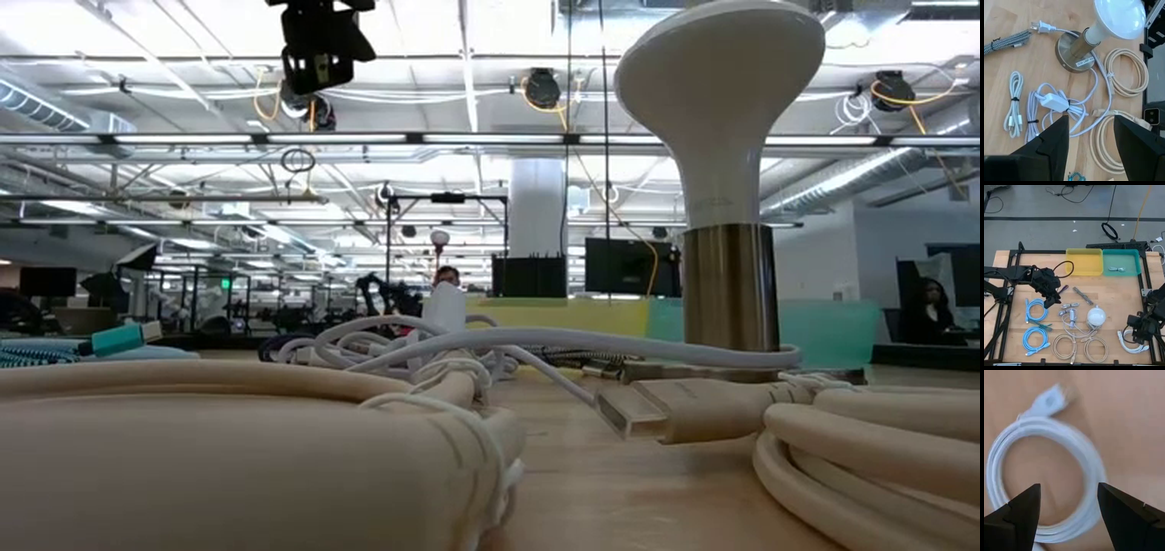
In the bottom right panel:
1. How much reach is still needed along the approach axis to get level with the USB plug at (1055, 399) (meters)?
0.059 m
